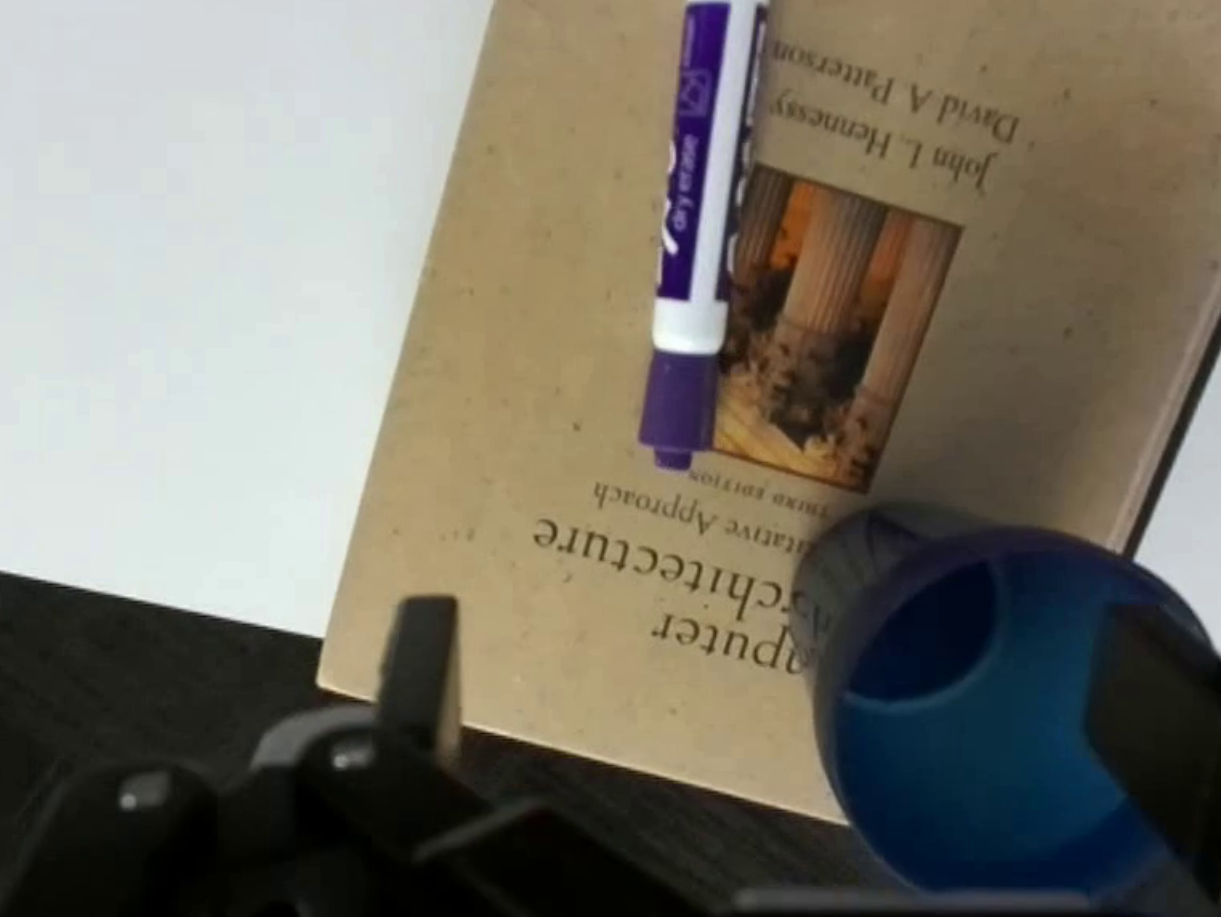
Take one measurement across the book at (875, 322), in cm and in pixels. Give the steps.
Actual span ≈ 18.9 cm
Edge pixels: (441, 207), (1187, 406)
Apparent span = √((1187 - 441)² + (406 - 207)²) = 772 px
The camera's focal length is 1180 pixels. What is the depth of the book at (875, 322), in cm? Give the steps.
Distance from the camera = focal length × actual span / apparent span = 1180 × 18.9 / 772 = 28.9 cm
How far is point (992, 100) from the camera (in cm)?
27.3
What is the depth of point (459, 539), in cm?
29.4
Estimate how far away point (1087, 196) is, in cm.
27.8
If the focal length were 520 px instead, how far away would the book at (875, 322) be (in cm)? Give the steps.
Distance from the camera = focal length × actual span / apparent span = 520 × 18.9 / 772 = 12.7 cm
